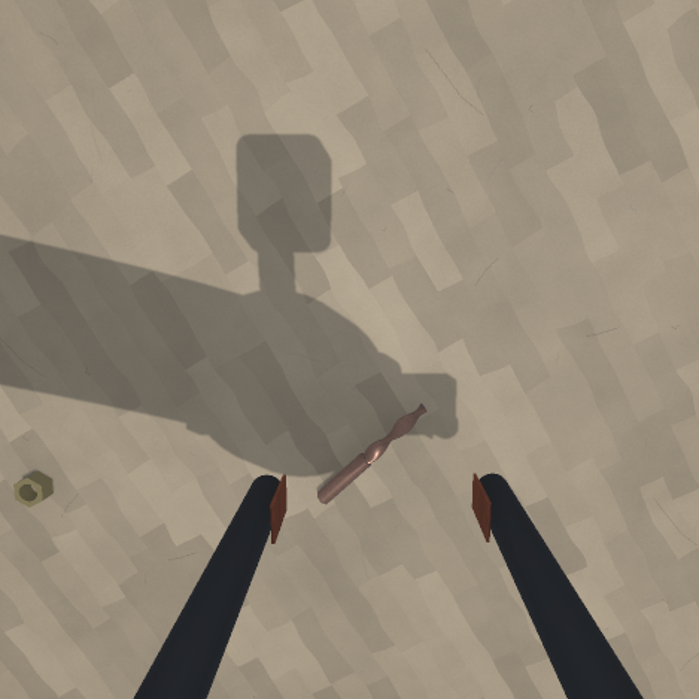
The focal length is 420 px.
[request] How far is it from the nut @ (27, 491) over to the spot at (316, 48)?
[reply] That's roughly 9.3 inches.
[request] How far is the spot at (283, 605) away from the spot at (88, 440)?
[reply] Straight line: 4.9 inches.
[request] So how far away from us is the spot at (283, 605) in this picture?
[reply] It's about 8.6 inches away.
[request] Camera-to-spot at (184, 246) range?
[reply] Estimated at 7.3 inches.
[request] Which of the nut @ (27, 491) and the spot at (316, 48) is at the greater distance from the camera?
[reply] That's the nut @ (27, 491).
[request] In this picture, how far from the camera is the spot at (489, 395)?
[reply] It's 7.5 inches away.
